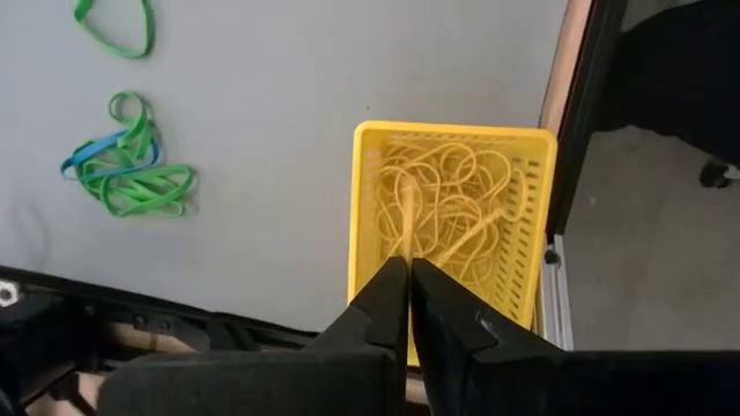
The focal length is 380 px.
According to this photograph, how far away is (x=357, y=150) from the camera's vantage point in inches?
8.58

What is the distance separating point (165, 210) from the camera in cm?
29.6

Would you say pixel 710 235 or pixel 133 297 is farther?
pixel 710 235

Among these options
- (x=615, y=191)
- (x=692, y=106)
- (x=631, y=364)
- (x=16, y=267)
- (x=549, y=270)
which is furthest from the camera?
(x=615, y=191)

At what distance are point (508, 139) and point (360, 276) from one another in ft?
0.41

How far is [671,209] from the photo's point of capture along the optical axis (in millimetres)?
1024

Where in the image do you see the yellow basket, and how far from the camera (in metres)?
(451, 231), 0.271 metres

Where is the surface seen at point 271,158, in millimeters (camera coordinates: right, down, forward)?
(-77, -40, 281)

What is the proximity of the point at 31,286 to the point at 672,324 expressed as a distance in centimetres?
143.5

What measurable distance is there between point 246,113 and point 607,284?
1159 mm

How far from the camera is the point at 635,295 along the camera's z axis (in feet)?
3.56

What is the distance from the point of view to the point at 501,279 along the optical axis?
26.9cm

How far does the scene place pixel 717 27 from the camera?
47.2 centimetres

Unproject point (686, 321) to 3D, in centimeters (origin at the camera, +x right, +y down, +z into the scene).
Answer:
(92.3, 32.6, 109.2)

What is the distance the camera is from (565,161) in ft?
0.87

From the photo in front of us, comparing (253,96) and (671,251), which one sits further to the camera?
(671,251)

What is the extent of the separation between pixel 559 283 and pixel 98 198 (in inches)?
14.19

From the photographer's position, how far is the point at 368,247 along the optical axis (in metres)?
0.25
